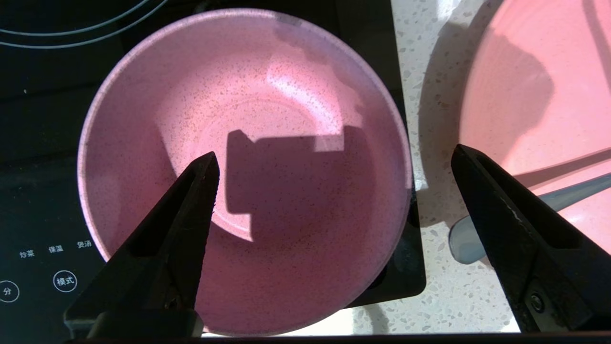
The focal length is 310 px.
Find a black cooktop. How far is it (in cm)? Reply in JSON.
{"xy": [43, 144], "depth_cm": 16.1}
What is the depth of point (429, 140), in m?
0.17
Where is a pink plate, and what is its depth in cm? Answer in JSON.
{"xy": [539, 86], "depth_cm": 16.1}
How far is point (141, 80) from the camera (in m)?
0.12
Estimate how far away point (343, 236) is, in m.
0.14
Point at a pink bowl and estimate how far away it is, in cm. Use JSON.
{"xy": [267, 96], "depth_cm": 15.4}
